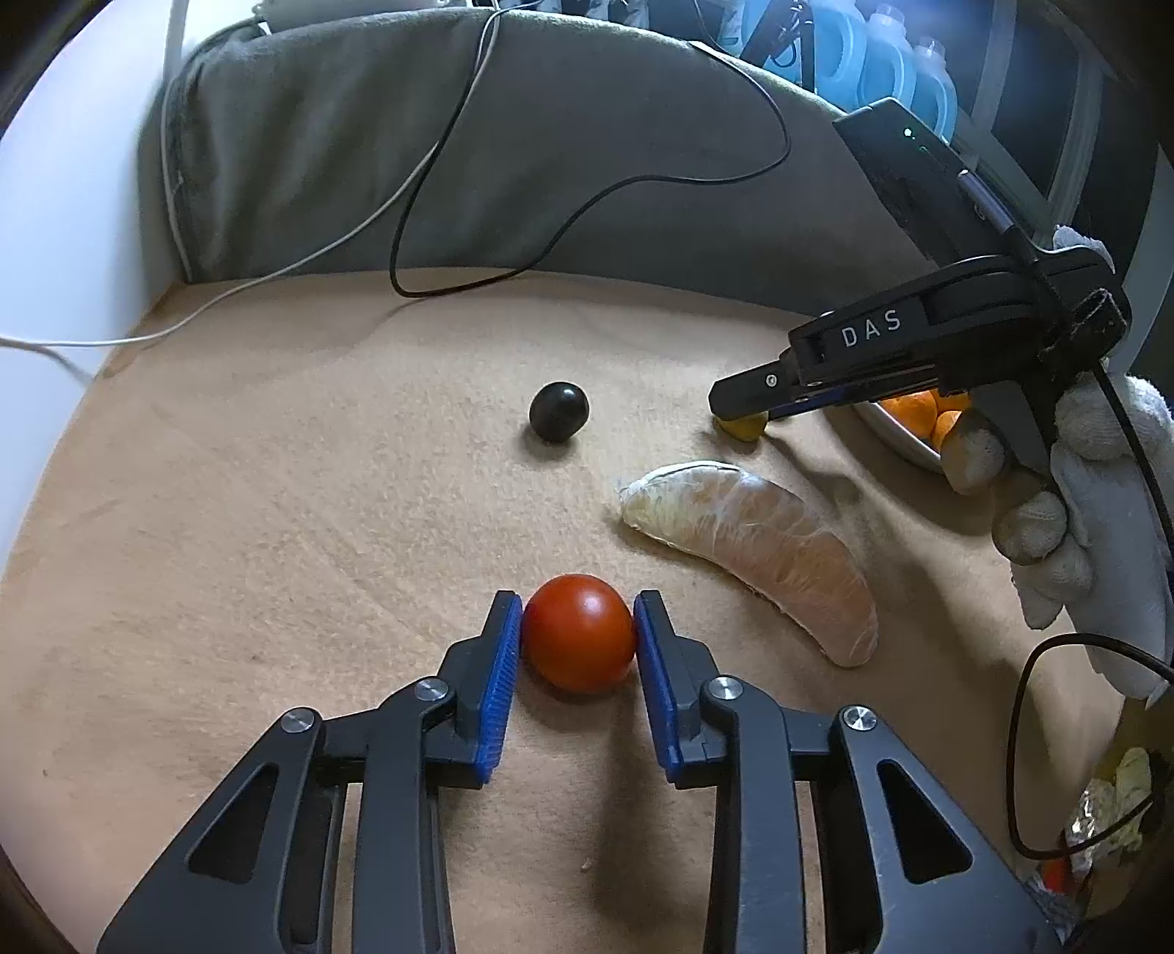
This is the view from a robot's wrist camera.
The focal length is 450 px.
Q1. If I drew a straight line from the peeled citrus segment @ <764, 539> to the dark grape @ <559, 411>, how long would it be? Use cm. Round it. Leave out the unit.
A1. 9

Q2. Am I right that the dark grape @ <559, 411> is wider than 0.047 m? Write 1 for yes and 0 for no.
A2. 0

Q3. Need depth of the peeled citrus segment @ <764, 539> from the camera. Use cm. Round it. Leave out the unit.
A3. 15

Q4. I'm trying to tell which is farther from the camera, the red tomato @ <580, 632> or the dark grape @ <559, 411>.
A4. dark grape

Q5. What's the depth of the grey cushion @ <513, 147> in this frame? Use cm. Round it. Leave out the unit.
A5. 22

